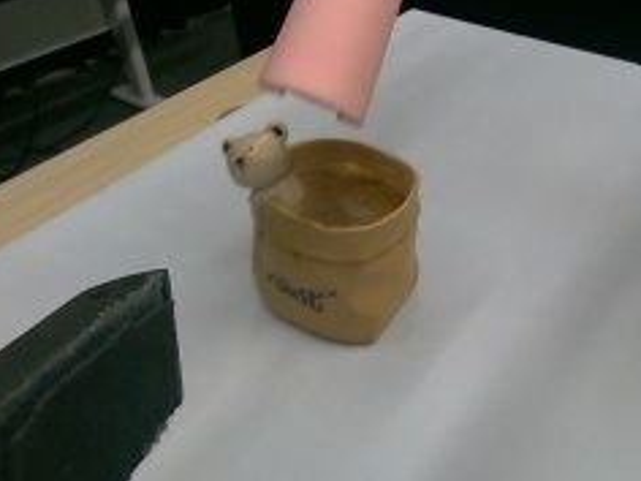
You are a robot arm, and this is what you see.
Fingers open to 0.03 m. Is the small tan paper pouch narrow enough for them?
No.

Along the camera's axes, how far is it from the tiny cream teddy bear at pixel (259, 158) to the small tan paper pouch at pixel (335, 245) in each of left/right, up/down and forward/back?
Right 0.032 m, down 0.037 m and forward 0.004 m.

